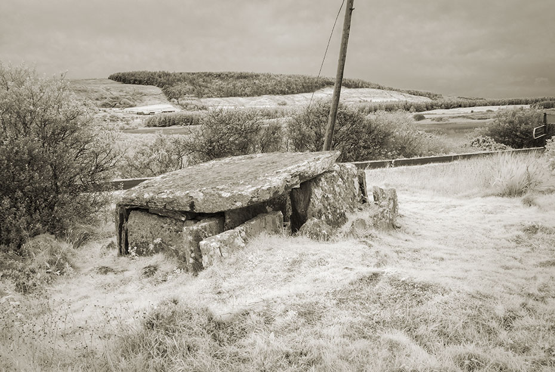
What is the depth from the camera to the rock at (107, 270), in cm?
584.2
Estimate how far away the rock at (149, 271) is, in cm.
566.4
